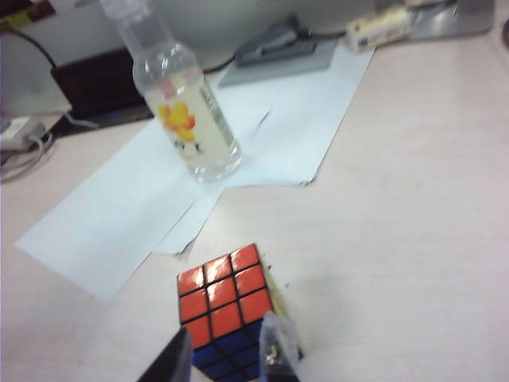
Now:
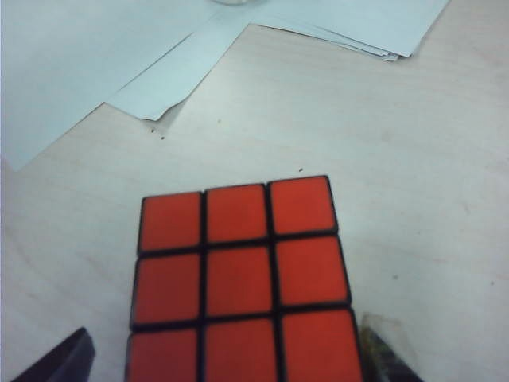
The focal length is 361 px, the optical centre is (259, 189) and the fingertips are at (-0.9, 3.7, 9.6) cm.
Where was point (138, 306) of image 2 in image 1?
[182, 315]
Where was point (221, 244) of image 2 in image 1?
[213, 282]
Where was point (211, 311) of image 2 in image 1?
[212, 306]
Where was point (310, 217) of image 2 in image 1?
[247, 260]
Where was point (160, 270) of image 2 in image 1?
[188, 299]
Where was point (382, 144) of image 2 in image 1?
[303, 230]
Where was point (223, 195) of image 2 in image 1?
[211, 263]
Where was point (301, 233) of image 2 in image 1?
[244, 268]
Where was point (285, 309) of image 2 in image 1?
[241, 296]
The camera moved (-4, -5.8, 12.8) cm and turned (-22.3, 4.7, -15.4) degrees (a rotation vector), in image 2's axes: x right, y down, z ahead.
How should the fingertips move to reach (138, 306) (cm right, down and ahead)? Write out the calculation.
Same point in image 1: (182, 315)
Lens distortion: small
With the camera's turn undone = (182, 315) rotated by (22.3, -4.7, 15.4) degrees = (143, 144)
Shift in y = 144 - 306 = -162 px
Pixels from centre = 144 - 189 = -45 px
Depth = (focal length * move down - pixels from centre * move ahead) / shift = (361 * (-5.8) - (-45) * 12.8) / (-162) = (-2093.8 - (-576)) / (-162) = -1517.8 / (-162) = 9.4 cm
Right of the camera = (x - centre x) * depth / focal length = (138 - 259) * 9.4 / 361 = -3.2 cm
Down from the camera = (y - centre y) * depth / focal length = (306 - 189) * 9.4 / 361 = 3.0 cm
Offset = (right, down, depth) - fingertips = (-3.2, 3.0, 9.4) - (-0.9, 3.7, 9.6) = (-2.3, -0.7, -0.2) cm
Between the fingers? maybe
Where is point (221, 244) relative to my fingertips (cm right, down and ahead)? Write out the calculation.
Same point in image 1: (213, 282)
Lens distortion: small
With the camera's turn undone = (213, 282) rotated by (22.3, -4.7, 15.4) degrees = (179, 122)
Shift in y = 122 - 244 = -122 px
Pixels from centre = 122 - 189 = -67 px
Depth = (focal length * move down - pixels from centre * move ahead) / shift = (361 * (-5.8) - (-67) * 12.8) / (-122) = (-2093.8 - (-857.6)) / (-122) = -1236.2 / (-122) = 10.1 cm
Right of the camera = (x - centre x) * depth / focal length = (221 - 259) * 10.1 / 361 = -1.1 cm
Down from the camera = (y - centre y) * depth / focal length = (244 - 189) * 10.1 / 361 = 1.5 cm
Offset = (right, down, depth) - fingertips = (-1.1, 1.5, 10.1) - (-0.9, 3.7, 9.6) = (-0.2, -2.2, 0.5) cm
Between the fingers? no
